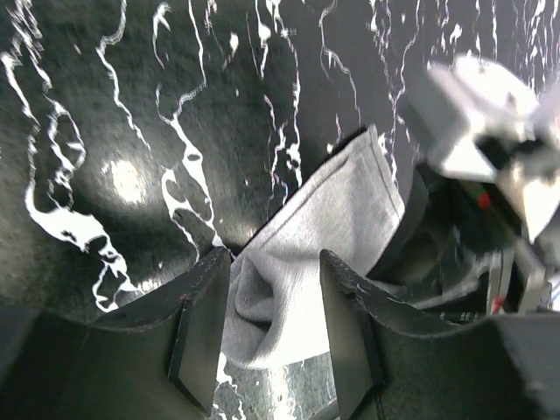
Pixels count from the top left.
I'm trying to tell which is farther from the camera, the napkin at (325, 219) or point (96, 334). It's the napkin at (325, 219).
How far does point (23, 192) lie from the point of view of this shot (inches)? Around 5.3in.
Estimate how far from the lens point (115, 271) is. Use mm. Its depth is about 160mm.
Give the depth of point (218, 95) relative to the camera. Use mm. 180mm or so.
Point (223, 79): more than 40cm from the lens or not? Nope
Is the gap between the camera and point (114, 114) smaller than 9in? Yep
